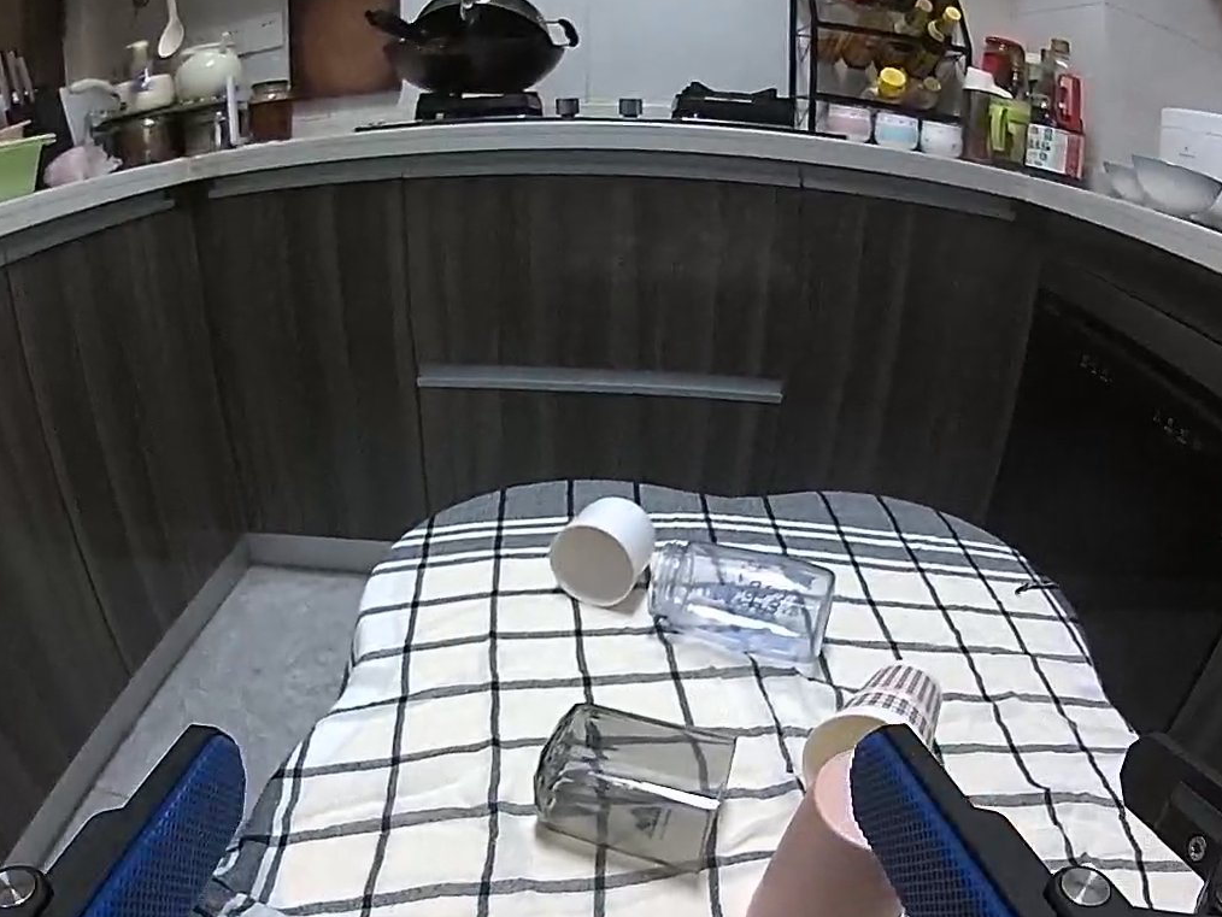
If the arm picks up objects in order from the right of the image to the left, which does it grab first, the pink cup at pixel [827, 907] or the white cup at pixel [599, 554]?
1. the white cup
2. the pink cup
2. the pink cup
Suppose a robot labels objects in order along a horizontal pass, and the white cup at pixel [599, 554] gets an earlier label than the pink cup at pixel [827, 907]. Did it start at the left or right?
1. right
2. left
2. left
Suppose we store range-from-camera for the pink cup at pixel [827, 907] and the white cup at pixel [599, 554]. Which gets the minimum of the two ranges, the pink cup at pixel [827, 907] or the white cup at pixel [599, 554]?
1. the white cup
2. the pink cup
2. the pink cup
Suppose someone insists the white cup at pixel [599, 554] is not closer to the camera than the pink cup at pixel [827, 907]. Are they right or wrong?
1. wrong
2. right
2. right
